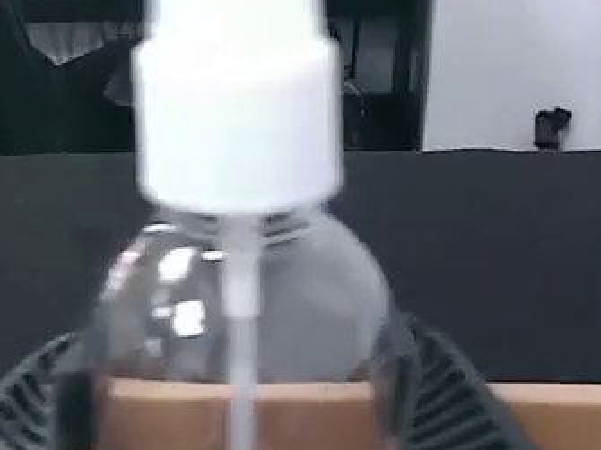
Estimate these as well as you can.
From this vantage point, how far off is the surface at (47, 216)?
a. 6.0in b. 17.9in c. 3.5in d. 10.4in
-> d
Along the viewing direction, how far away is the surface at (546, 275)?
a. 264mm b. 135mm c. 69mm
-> a
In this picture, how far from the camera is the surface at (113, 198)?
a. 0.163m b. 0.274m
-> b
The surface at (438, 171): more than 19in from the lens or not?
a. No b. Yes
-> a
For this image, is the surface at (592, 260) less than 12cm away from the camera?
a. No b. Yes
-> a
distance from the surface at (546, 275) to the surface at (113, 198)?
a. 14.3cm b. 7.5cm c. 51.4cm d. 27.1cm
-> a
